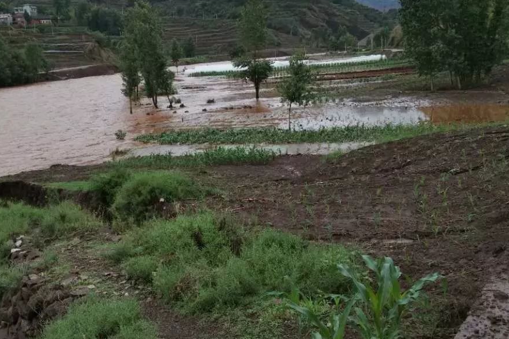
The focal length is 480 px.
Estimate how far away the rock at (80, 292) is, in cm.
567.2
